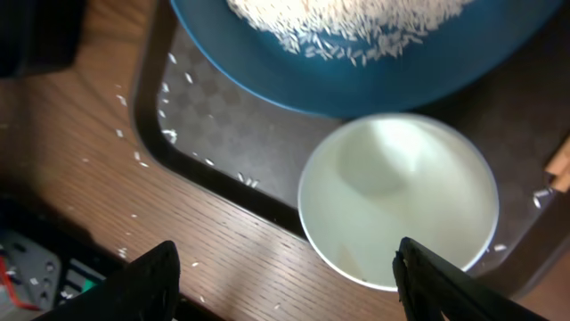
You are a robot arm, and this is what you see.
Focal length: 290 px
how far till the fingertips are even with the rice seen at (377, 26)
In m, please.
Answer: 0.122 m.
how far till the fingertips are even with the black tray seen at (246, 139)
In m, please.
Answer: 0.129 m.
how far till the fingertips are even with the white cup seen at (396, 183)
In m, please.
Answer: 0.091 m.
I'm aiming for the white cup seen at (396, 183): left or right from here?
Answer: Right.
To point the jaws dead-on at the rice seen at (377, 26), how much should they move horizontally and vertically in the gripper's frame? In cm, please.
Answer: Right 5.7 cm; up 7.2 cm.
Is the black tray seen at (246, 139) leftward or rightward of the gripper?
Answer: Left.
